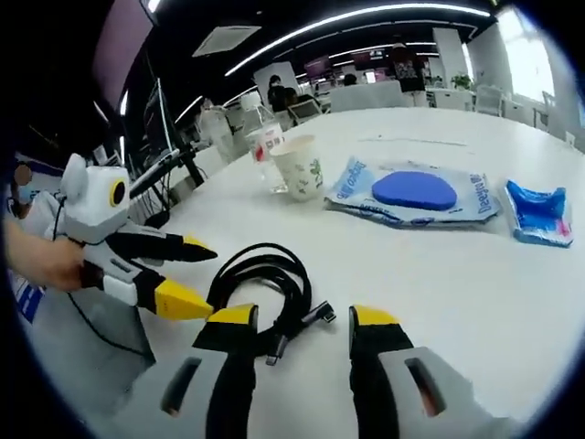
(1) The blue-and-white wipes packet seen at (364, 173) and the white cap seen at (250, 101): distance?
Solution: 20.5cm.
(2) Wider than 8.3cm? I mean the cup. Reply YES or NO.
Solution: NO.
(3) i need the depth for the white cap
Solution: 24.5cm.
